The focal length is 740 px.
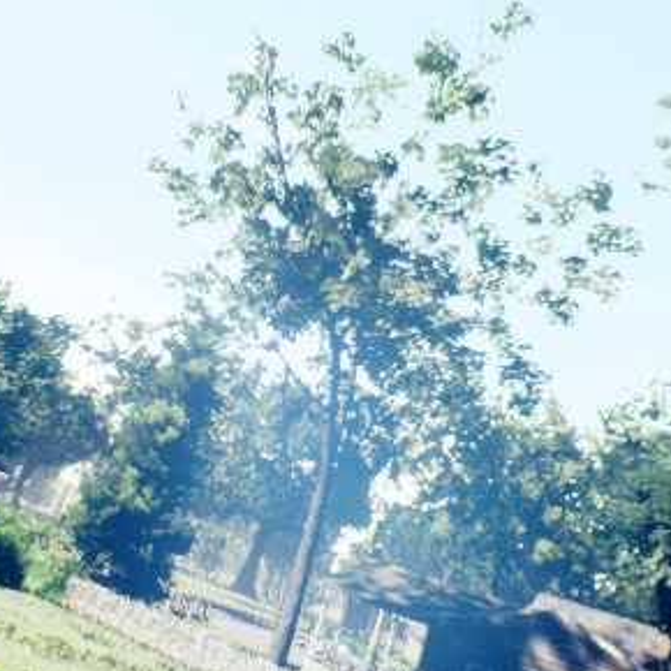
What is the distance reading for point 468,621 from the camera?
3231cm

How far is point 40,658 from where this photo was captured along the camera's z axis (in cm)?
1873

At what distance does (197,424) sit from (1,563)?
11.9 m

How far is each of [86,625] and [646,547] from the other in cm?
2680

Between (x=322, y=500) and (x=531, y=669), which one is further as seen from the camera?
(x=531, y=669)

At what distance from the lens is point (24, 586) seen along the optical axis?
29605mm

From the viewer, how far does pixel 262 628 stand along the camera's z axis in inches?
2333

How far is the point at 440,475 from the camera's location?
58.7 metres

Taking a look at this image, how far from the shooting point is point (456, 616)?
107 feet

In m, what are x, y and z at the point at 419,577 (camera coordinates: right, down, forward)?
(4.14, 12.53, 38.46)

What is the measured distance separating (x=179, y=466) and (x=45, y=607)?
1102 cm

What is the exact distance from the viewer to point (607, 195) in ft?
82.2

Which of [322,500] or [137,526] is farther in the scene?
[137,526]

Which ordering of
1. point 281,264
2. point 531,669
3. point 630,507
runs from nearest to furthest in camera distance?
point 281,264, point 531,669, point 630,507

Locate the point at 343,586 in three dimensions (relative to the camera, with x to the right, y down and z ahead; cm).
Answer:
(21, 1197, 3502)

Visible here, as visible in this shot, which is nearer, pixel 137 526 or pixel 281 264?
pixel 281 264

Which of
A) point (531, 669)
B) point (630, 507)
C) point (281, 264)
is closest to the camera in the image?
point (281, 264)

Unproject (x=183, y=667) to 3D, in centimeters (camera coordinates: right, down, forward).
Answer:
(-554, 1198, 2592)

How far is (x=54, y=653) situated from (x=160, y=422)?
61.6ft

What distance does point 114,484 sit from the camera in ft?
121

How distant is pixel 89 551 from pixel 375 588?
13950 millimetres

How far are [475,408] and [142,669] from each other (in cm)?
3784

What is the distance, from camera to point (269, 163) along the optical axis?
26784mm
